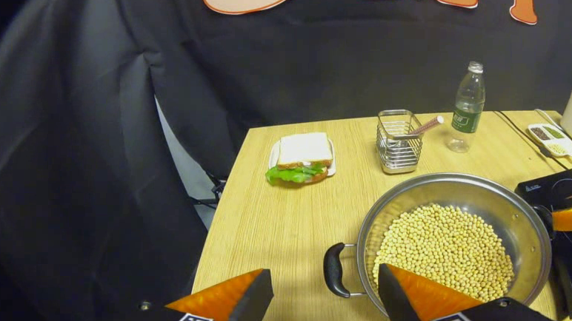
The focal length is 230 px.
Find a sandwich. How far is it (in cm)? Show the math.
Pixel: (306, 156)
Edges: (278, 158), (333, 157)
Apparent span = √((333 − 278)² + (158 − 157)²) = 55 px
Physical span ≈ 10.1 cm
Depth = focal length × physical span ÷ apparent span = 230 × 10.1 ÷ 55 = 42.2 cm
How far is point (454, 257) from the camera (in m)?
0.256
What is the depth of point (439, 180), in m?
0.319
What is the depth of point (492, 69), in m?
0.543
